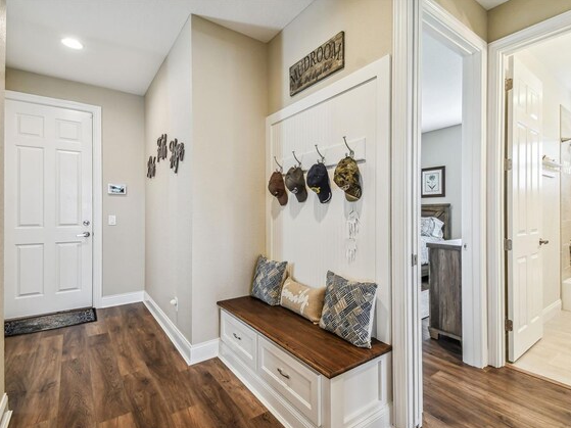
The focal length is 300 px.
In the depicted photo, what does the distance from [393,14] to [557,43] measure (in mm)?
2133

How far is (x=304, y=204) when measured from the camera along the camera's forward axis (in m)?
2.23

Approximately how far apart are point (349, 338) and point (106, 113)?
150 inches

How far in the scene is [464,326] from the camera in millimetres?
2218

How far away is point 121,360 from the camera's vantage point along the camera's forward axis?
2394 millimetres

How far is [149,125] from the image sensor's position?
367 cm

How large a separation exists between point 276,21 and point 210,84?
0.72 m

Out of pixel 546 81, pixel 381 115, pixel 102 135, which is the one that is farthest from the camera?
pixel 102 135

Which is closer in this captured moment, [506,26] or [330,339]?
[330,339]

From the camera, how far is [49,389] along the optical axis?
203 cm

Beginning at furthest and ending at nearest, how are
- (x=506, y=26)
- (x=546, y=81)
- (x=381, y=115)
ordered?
(x=546, y=81) > (x=506, y=26) > (x=381, y=115)

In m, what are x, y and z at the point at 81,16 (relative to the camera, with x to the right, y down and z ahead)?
(-1.57, -1.53, 2.40)

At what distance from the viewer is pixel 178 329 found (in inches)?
103

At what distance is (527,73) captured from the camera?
7.79 ft

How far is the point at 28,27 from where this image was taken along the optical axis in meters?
2.56

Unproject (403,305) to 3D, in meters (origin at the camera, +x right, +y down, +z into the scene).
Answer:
(0.62, 0.48, 1.52)

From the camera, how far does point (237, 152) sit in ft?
8.32

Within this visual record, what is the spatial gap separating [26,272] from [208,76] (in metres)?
2.92

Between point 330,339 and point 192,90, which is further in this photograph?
point 192,90

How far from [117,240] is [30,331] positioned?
1.20 metres

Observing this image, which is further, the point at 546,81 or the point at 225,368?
the point at 546,81

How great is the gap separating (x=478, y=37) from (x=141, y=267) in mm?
4206

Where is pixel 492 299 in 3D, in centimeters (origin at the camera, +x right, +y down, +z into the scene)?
(156, 64, 215)
